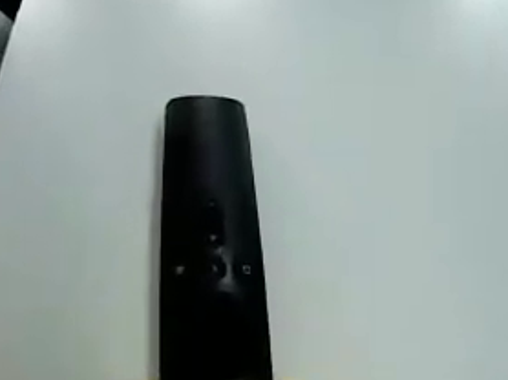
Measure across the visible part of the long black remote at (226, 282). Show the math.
Physical span ≈ 3.6 cm
Edges: (159, 282), (264, 282)
Apparent span = 264 − 159 = 105 px
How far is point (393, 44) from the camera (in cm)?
21.0
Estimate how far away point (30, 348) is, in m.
0.131
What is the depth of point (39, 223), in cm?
15.6
